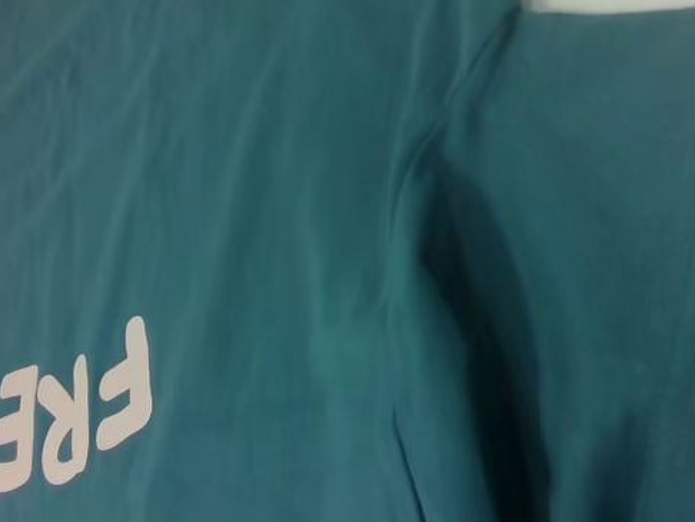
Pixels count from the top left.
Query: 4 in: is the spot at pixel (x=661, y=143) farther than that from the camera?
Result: yep
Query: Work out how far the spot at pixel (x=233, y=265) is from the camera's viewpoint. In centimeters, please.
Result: about 31.5 cm
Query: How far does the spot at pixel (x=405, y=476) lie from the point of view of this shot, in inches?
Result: about 9.3 in
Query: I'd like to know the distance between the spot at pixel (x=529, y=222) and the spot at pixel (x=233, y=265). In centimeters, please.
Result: about 12.0 cm
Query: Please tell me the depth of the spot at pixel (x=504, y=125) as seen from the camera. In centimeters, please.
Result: about 25.5 cm
